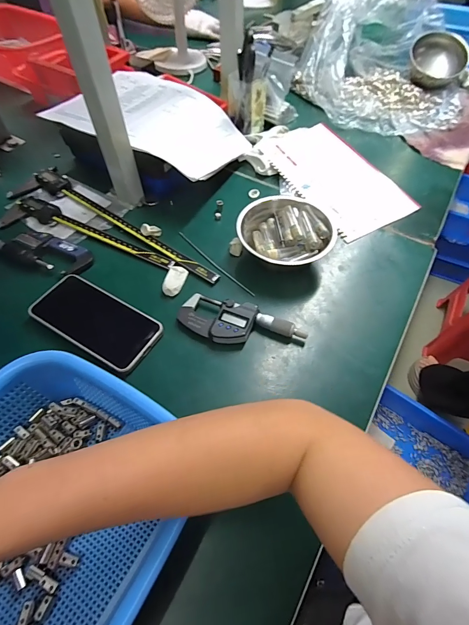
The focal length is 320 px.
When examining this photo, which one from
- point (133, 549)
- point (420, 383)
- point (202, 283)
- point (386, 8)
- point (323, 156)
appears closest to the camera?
point (133, 549)

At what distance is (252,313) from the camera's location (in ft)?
1.234

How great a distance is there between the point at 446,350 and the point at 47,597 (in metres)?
1.317

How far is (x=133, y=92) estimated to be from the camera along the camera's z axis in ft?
1.927

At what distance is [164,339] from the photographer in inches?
15.07

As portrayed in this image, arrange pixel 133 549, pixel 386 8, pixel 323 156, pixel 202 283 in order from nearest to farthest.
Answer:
pixel 133 549
pixel 202 283
pixel 323 156
pixel 386 8

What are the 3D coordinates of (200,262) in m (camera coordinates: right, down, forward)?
(-0.047, -0.068, 0.449)

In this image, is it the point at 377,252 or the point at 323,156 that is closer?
the point at 377,252

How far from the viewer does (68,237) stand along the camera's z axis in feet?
1.564

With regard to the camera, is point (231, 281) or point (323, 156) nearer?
point (231, 281)

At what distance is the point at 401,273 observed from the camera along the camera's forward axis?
0.444 metres

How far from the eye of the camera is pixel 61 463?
19.1 centimetres

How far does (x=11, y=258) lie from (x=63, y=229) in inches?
3.21

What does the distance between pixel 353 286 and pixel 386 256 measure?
8.4 centimetres

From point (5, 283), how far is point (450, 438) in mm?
1231

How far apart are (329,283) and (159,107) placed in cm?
40.9

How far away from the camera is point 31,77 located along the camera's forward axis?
671mm

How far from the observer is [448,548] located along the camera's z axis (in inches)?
5.05

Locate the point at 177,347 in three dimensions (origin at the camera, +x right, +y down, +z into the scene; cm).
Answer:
(-6.7, 4.2, 37.9)

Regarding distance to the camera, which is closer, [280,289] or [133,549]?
[133,549]

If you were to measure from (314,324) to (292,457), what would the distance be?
228 millimetres

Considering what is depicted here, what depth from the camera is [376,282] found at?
0.437 m

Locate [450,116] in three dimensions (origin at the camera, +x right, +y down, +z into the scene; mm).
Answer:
(486, -439, 723)
